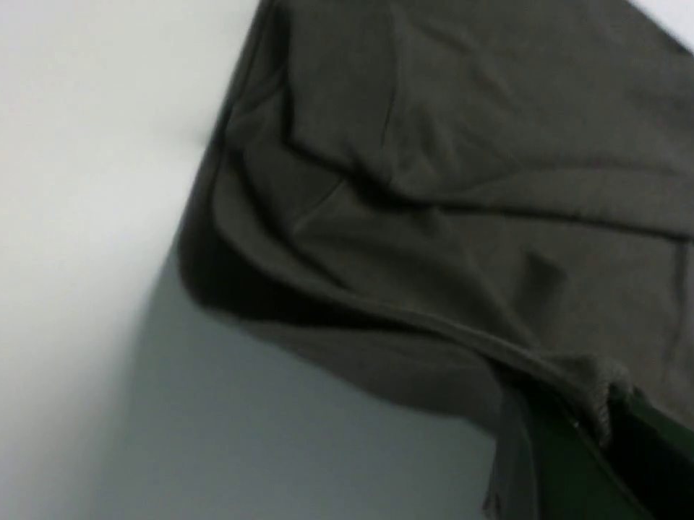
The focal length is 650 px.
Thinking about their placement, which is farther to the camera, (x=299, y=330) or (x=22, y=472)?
(x=299, y=330)

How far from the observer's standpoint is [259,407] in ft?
0.947

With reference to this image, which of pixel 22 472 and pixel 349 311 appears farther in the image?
pixel 349 311

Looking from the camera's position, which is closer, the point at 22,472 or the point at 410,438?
the point at 22,472

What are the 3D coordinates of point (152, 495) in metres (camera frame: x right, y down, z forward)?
(-0.078, 0.095, 0.258)

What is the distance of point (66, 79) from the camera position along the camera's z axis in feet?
0.875

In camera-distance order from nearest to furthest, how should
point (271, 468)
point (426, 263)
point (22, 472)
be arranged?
point (22, 472) < point (271, 468) < point (426, 263)

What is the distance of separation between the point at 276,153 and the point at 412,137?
0.082m

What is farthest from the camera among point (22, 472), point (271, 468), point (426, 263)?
point (426, 263)

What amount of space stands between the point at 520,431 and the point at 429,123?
0.280 meters

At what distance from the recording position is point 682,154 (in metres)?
0.477

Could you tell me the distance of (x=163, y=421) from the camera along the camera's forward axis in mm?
265

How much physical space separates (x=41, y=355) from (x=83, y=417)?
29 mm

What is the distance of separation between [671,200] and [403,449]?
266 mm

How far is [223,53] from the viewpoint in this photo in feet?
1.014

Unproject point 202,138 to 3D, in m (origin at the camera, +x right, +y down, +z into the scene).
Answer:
(-0.066, -0.056, 0.295)

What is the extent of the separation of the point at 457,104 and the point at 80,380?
0.827 feet

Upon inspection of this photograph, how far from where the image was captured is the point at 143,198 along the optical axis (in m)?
0.276

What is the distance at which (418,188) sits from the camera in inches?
13.77

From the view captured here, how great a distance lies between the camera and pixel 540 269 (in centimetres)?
38.7

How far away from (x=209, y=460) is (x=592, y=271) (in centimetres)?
25.9

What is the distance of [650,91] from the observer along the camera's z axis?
476mm

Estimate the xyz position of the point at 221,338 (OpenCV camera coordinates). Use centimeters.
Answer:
(-5.5, 3.5, 28.4)
